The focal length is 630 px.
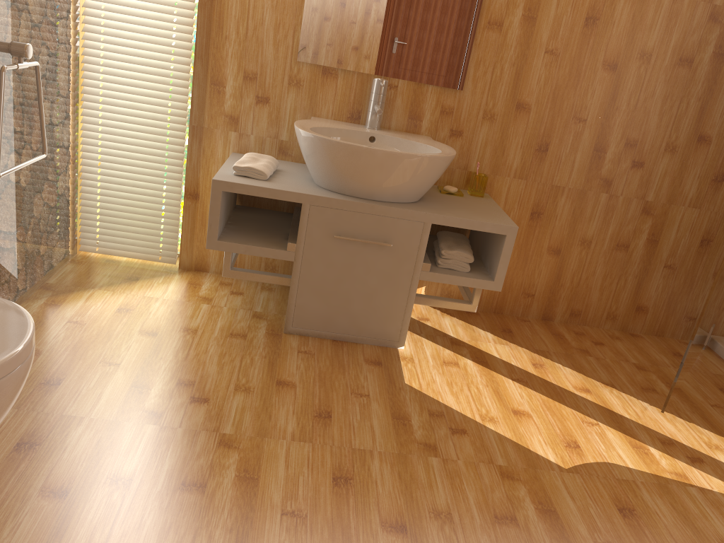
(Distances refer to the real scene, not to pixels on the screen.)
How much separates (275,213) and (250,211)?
0.35 ft

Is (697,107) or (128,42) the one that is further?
(697,107)

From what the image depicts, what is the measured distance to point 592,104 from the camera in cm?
268

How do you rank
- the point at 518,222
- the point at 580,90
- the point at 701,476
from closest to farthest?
1. the point at 701,476
2. the point at 580,90
3. the point at 518,222

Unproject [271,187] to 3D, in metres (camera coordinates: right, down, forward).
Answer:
(-0.33, -0.30, 2.26)

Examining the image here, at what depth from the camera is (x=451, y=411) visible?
215cm

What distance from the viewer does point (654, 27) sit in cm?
258

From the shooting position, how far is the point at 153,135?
8.73 feet

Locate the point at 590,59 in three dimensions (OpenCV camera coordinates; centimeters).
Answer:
(95, -88, 261)

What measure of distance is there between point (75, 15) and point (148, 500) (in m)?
1.88

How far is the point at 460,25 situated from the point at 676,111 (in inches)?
40.2

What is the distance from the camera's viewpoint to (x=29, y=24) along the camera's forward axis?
2.06 metres

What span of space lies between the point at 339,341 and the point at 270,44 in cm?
123

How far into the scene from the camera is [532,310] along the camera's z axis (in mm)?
3030

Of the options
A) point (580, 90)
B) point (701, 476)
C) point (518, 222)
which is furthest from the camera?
point (518, 222)

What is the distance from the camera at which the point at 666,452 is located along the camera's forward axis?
2137 mm

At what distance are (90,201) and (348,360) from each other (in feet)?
4.48

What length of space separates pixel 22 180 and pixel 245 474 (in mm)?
1320

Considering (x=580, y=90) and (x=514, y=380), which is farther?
(x=580, y=90)

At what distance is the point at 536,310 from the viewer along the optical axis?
9.94 ft

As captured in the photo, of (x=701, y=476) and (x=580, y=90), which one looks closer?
(x=701, y=476)

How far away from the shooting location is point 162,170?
2.69 metres

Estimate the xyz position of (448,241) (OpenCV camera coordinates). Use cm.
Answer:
(35, -12, 253)
